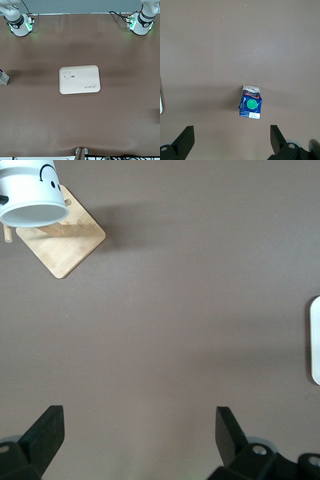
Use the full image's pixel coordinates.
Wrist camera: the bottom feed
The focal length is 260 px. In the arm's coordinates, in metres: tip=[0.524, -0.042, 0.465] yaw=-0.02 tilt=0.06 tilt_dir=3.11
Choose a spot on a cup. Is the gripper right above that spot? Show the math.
Cup: at (28, 194)
Spot straight below the gripper: (163, 331)
Offset right in the image ~ -0.162 m
Offset up in the image ~ 0.216 m
Image right, in the arm's axes = (cos(yaw), sin(yaw)) = (cos(-0.02), sin(-0.02)) = (1.000, -0.020)
Image up, in the arm's axes = (-sin(yaw), cos(yaw)) = (0.020, 1.000)
Move = offset right * image right + offset up * image up = -0.162 * (1.000, -0.020) + 0.216 * (0.020, 1.000) = (-0.158, 0.219) m
Goal = tip + move = (0.524, -0.042) + (-0.158, 0.219) = (0.366, 0.177) m
Length of the move = sqrt((-0.158)**2 + 0.219**2) = 0.270 m
Lined up (within 0.02 m)? 0.270 >= 0.02, so no
